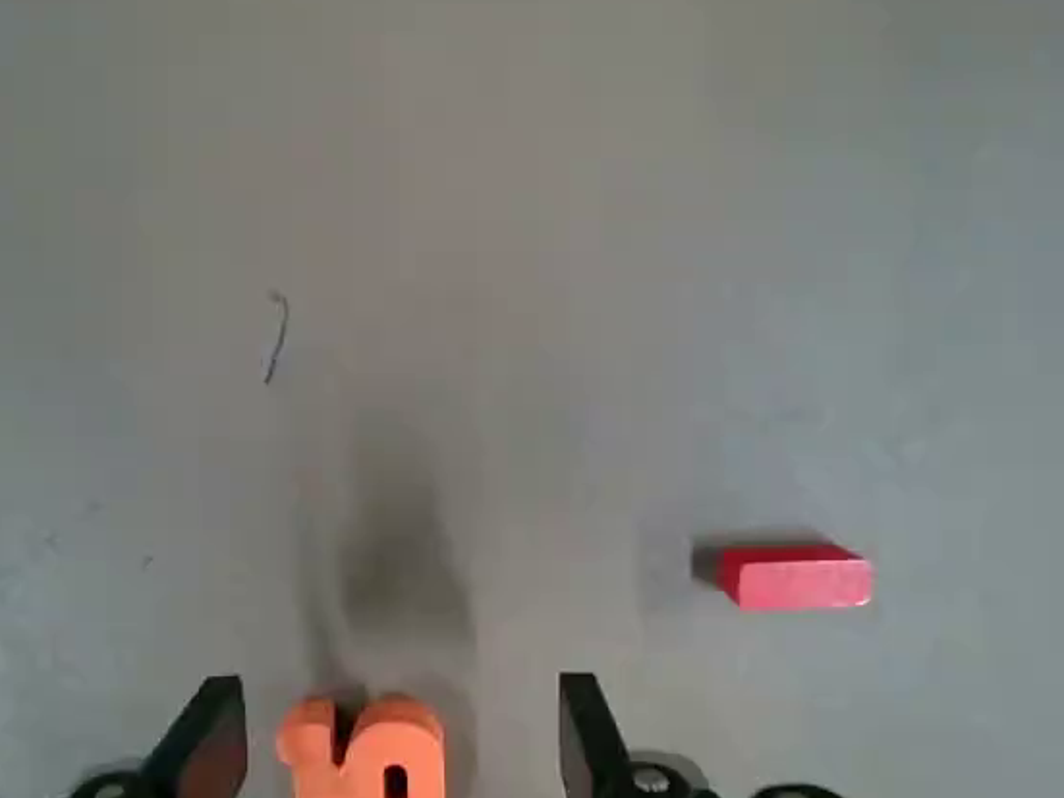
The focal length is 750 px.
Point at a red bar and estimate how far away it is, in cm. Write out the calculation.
Position in the image: (798, 578)
Opposite edges: (719, 577), (871, 577)
Size in pixels = 871 − 719 = 152 px
Physical size ≈ 3.4 cm
Distance = focal length × physical size ÷ size in pixels = 750 × 3.4 ÷ 152 = 16.8 cm
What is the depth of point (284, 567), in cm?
18.2
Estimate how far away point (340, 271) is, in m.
0.173
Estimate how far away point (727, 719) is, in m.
0.190
